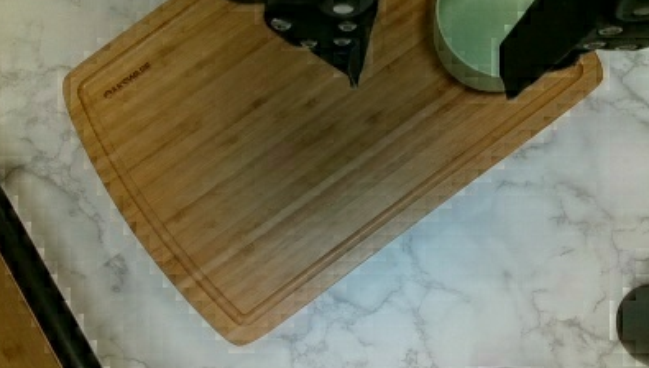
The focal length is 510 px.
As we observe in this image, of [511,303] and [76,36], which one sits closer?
[511,303]

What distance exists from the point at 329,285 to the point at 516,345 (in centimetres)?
16.7

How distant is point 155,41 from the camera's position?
1.535 feet

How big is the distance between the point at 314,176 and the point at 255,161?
0.177 feet

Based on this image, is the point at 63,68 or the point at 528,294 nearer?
the point at 528,294

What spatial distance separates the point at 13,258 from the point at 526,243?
404 millimetres

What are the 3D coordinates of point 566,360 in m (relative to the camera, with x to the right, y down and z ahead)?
(0.203, 0.149, 0.426)

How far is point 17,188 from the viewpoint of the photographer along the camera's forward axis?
1.539ft

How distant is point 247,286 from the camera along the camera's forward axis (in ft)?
1.419

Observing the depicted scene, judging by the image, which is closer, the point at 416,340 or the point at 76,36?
the point at 416,340

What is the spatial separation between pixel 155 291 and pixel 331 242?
161mm

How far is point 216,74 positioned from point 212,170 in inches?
3.44

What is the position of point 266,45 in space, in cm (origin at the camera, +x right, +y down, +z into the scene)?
(-5.2, -12.6, 46.1)

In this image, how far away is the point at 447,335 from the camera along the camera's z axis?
0.433m

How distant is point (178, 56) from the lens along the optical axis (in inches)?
18.27

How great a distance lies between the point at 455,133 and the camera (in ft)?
1.453

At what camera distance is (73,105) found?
46.3 centimetres

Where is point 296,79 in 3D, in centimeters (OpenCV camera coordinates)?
(-2.5, -9.4, 45.5)

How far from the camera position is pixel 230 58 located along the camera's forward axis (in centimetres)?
46.1

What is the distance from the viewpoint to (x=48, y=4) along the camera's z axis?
19.28 inches

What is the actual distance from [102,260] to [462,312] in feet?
1.048
